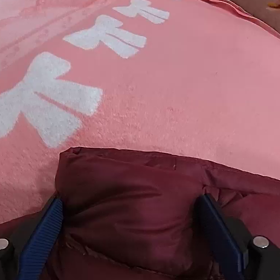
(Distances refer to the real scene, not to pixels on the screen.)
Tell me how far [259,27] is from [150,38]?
0.38 m

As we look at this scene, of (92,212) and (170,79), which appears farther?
(170,79)

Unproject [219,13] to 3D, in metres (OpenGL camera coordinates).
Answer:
(0.197, 0.306, -0.461)

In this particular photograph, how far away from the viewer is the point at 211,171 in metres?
0.13

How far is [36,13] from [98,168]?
0.31 meters

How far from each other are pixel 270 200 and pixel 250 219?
0.073 ft

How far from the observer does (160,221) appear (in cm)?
10.4

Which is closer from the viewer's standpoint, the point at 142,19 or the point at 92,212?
the point at 92,212

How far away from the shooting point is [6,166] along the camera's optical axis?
0.13 meters

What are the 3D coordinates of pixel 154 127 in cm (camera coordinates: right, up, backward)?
(1.3, 1.1, -19.8)

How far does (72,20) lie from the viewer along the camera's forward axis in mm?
289

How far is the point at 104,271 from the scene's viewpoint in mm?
97

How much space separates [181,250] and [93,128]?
0.12m

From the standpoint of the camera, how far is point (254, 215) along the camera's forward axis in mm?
114

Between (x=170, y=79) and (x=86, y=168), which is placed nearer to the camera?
(x=86, y=168)

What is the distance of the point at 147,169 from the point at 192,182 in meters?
0.03

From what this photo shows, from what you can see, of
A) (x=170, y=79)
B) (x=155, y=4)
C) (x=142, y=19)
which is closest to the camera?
(x=170, y=79)

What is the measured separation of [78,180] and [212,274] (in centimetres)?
8.6

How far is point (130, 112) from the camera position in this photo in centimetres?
20.1

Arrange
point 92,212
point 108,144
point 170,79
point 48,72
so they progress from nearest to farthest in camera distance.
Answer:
point 92,212, point 108,144, point 48,72, point 170,79

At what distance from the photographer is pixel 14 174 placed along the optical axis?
0.13m

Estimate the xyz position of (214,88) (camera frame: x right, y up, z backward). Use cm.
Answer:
(9.5, 6.5, -26.8)

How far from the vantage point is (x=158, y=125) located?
20.2 centimetres
